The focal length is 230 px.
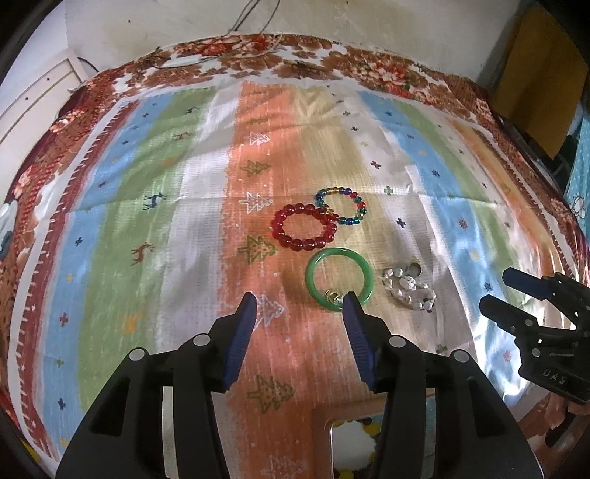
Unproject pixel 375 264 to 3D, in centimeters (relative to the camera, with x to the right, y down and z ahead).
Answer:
(9.1, 2.5, 25.8)

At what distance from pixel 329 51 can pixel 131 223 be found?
2.763ft

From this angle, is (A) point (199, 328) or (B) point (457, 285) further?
(B) point (457, 285)

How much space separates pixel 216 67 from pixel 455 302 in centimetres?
83.9

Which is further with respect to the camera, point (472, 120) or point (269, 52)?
point (472, 120)

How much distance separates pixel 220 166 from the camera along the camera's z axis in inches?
12.08

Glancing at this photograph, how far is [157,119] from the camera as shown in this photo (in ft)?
1.200

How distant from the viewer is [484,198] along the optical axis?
1.223 ft

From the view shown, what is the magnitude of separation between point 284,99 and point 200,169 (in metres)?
0.274

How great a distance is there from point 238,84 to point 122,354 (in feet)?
1.958

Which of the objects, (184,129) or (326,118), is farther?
(326,118)

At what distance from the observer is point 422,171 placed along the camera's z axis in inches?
14.16

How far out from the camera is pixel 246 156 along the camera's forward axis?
32.4 centimetres

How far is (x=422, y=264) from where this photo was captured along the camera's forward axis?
26.4 cm

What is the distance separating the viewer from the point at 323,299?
22.5 centimetres

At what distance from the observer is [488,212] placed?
13.83 inches

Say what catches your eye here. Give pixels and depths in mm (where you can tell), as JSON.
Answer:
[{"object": "red bead bracelet", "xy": [304, 227]}, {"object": "striped cloth", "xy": [184, 221], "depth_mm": 253}, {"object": "green bangle", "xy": [339, 280]}]

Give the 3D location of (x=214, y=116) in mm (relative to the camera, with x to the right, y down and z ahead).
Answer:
(-168, -250, 376)
